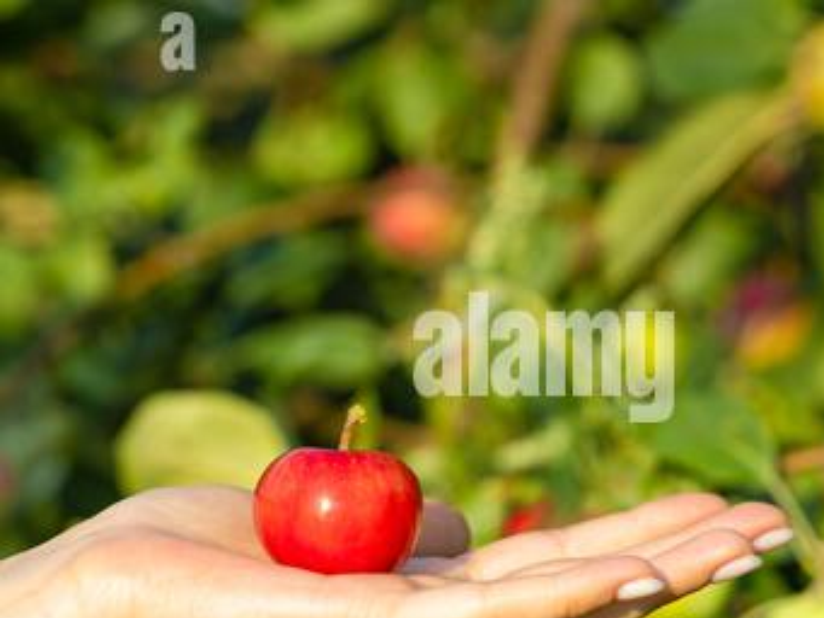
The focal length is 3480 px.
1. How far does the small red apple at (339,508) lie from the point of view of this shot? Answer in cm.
About 85.6 cm
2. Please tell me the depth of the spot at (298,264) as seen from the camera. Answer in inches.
About 50.3 in
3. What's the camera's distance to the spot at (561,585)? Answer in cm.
About 76.5 cm
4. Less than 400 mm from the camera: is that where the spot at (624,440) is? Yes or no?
No
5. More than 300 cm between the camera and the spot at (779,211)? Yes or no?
No
